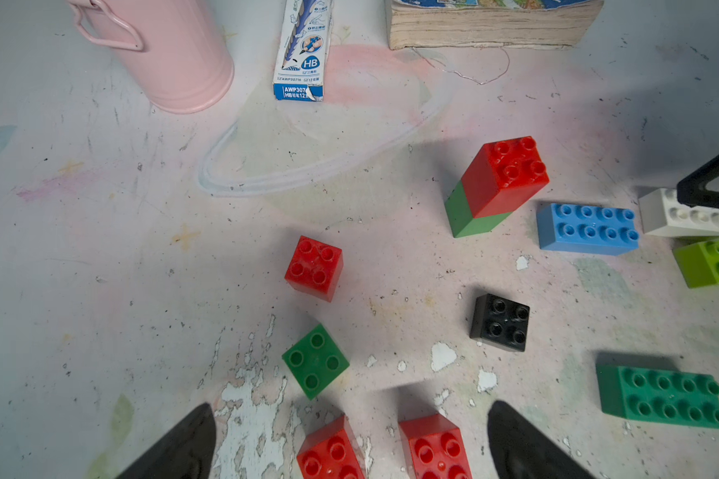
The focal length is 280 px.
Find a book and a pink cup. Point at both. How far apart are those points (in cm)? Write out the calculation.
Book: pixel (479, 15), depth ≈ 26.6 cm
Pink cup: pixel (149, 20), depth ≈ 20.3 cm
Difference in the image plane ≈ 27.5 cm
Depth difference = 26.6 - 20.3 = 6.3 cm
Distance = √(difference in the image plane² + depth difference²) = √(27.5² + 6.3²) = 28.2 cm
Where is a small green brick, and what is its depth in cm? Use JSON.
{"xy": [314, 359], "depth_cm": 17.7}
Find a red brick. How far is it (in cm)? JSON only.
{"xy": [504, 176], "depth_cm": 16.5}
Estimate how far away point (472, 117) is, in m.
0.273
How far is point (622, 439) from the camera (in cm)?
19.7
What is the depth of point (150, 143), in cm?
27.1
